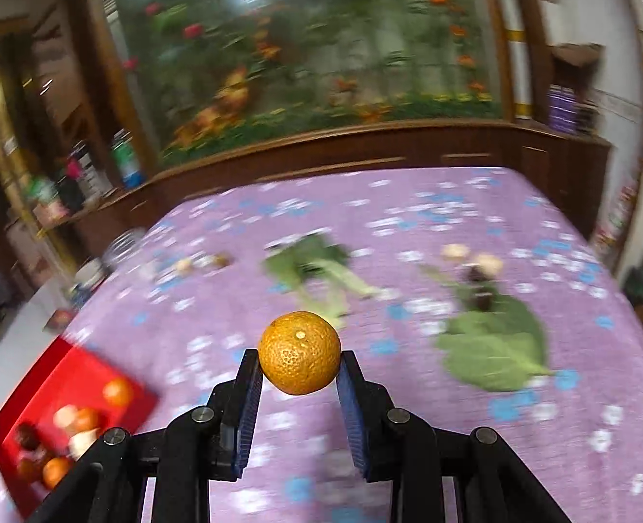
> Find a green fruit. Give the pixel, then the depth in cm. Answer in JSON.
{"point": null, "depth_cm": null}
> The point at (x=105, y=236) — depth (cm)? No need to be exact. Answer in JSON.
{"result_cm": 137}
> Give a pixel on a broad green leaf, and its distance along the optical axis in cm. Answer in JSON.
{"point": [492, 346], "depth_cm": 23}
